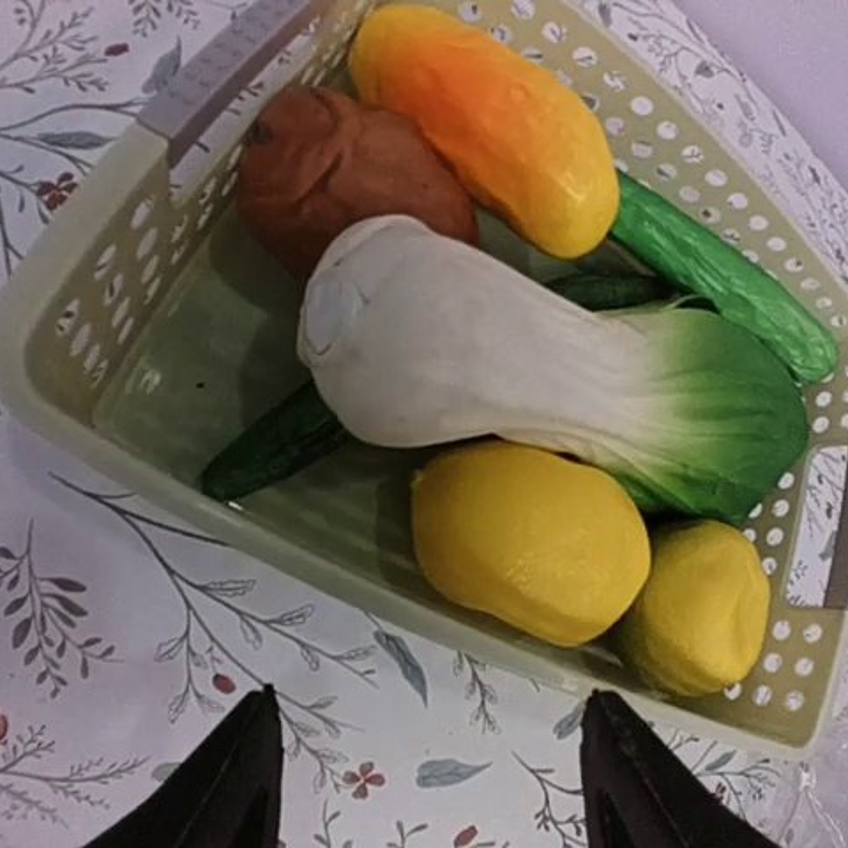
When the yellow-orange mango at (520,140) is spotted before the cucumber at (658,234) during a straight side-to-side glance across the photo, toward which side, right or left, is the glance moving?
Right.
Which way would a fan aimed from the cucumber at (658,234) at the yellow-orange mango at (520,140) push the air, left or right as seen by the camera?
Left.
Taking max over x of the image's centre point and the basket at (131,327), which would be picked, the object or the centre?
The centre.
